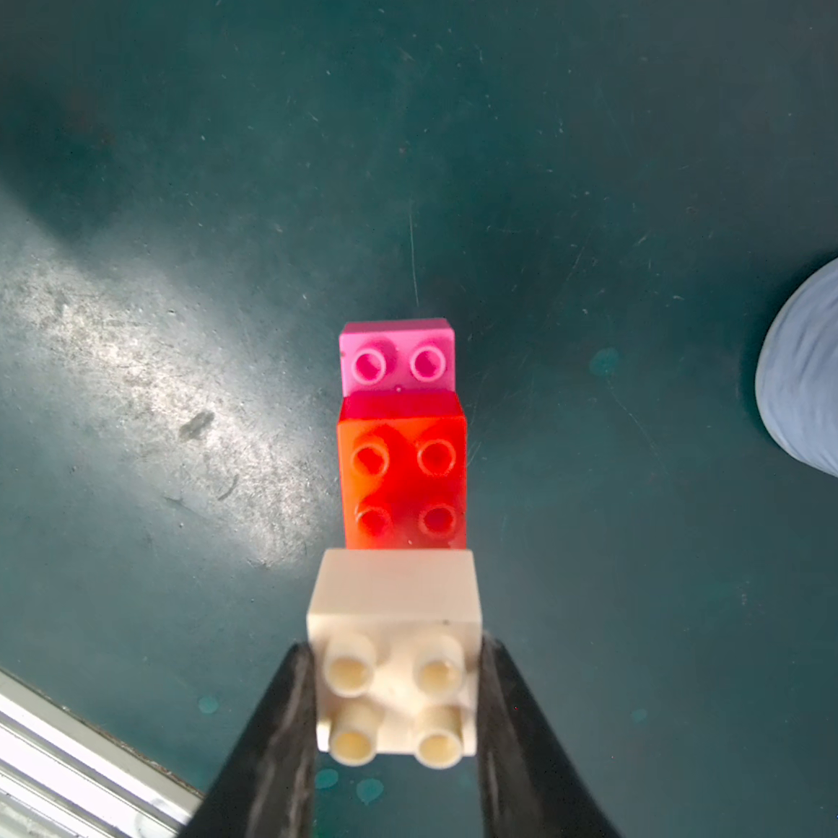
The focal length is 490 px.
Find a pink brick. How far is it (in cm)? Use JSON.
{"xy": [394, 355], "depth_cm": 13.5}
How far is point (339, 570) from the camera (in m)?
0.093
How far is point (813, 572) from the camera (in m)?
0.272
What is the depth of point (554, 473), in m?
0.255
